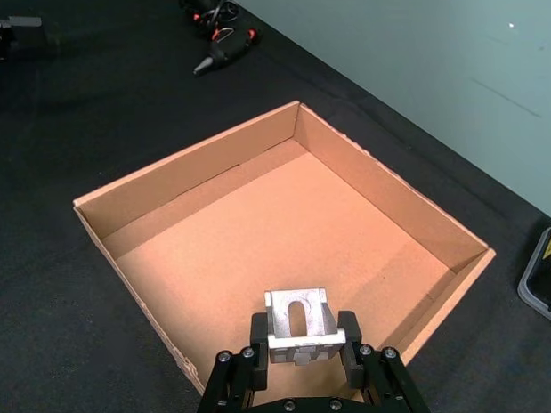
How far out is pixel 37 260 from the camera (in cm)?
23.4

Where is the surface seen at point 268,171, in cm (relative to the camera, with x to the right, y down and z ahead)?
(-0.6, -3.1, 31.0)

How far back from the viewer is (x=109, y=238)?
0.25 meters

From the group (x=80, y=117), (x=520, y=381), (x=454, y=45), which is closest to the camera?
(x=520, y=381)

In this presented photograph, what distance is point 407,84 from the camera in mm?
673

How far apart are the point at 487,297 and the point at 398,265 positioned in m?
0.07

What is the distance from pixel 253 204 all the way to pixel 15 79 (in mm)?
275

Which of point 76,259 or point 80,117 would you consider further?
point 80,117

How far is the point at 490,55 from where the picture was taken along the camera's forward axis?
54.0 centimetres

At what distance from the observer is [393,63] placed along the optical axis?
67.5 centimetres

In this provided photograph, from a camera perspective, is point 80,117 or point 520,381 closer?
point 520,381

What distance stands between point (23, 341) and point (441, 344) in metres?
0.26

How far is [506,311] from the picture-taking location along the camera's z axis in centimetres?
25.8

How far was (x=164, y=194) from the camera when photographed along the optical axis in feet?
0.88

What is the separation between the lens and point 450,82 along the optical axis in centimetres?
60.6

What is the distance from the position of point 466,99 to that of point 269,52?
37.2 centimetres

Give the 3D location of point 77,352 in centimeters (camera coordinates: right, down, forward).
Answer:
(-11.5, 8.5, 20.3)
